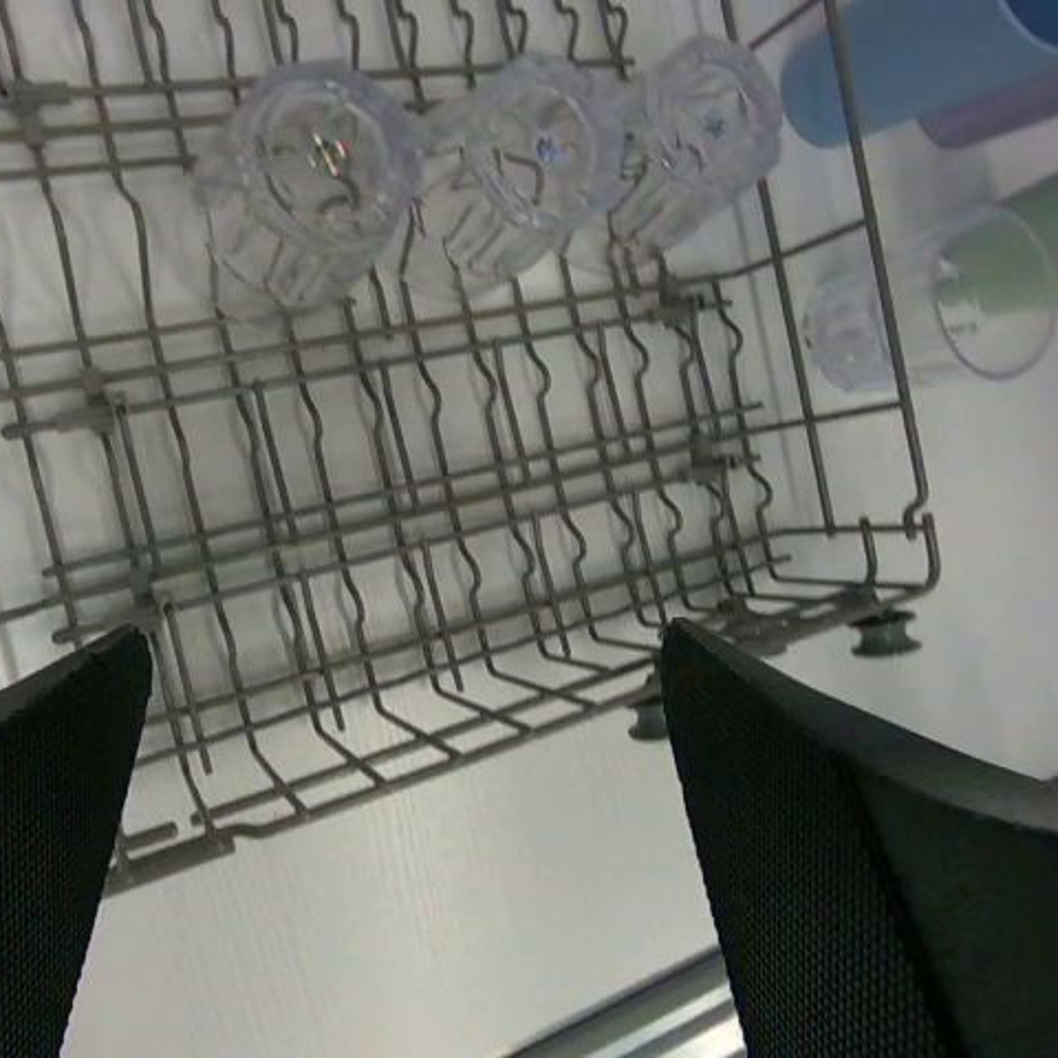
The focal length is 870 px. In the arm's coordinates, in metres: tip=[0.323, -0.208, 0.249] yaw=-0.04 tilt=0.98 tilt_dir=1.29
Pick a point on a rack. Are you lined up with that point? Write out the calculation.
Rack: pixel (402, 530)
Spot straight below the gripper: (223, 607)
Offset right in the picture ≈ 0.080 m
Offset up in the picture ≈ 0.034 m
Picture right, in the arm's axes = (cos(yaw), sin(yaw)) = (cos(-0.04), sin(-0.04)) = (0.999, -0.040)
Picture up, in the arm's axes = (-sin(yaw), cos(yaw)) = (0.040, 0.999)
Move = offset right × picture right + offset up × picture up = 0.080 × (0.999, -0.040) + 0.034 × (0.040, 0.999) = (0.081, 0.031) m
New position = tip + move = (0.323, -0.208) + (0.081, 0.031) = (0.404, -0.177) m
Distance to move = √(0.081² + 0.031²) = 0.087 m
Lined up (within 0.02 m)? 0.087 ≥ 0.02, so no
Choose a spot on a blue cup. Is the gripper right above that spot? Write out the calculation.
Blue cup: pixel (926, 56)
Spot straight below the gripper: (223, 607)
Offset right in the picture ≈ 0.306 m
Offset up in the picture ≈ 0.253 m
Picture right, in the arm's axes = (cos(yaw), sin(yaw)) = (cos(-0.04), sin(-0.04)) = (0.999, -0.040)
Picture up, in the arm's axes = (-sin(yaw), cos(yaw)) = (0.040, 0.999)
Move = offset right × picture right + offset up × picture up = 0.306 × (0.999, -0.040) + 0.253 × (0.040, 0.999) = (0.316, 0.241) m
New position = tip + move = (0.323, -0.208) + (0.316, 0.241) = (0.639, 0.033) m
Distance to move = √(0.316² + 0.241²) = 0.397 m
Lined up (within 0.02 m)? 0.397 ≥ 0.02, so no
